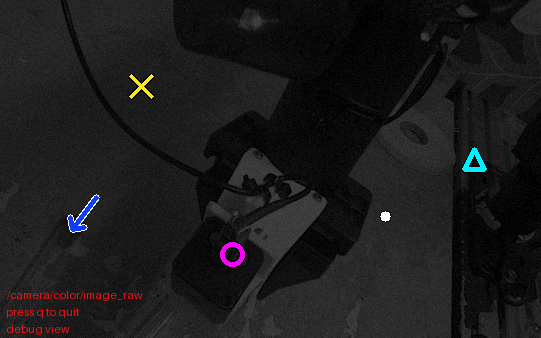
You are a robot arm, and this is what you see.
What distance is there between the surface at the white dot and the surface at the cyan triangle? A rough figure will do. 8 in
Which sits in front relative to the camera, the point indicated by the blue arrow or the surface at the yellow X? The point indicated by the blue arrow
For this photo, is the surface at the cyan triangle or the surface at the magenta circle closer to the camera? The surface at the magenta circle
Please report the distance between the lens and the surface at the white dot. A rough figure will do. 17 in
